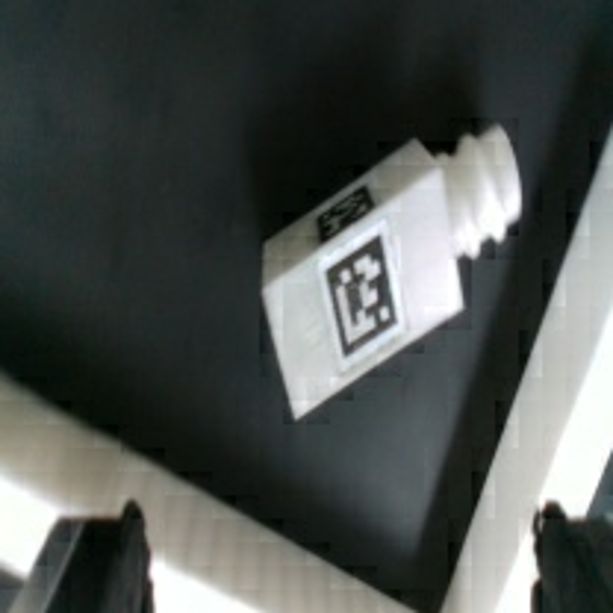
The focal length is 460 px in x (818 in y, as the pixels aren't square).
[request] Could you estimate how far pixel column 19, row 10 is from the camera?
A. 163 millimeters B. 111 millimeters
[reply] A. 163 millimeters
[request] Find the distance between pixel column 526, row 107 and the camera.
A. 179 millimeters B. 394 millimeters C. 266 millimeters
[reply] A. 179 millimeters
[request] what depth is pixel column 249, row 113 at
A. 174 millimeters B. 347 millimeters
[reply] A. 174 millimeters
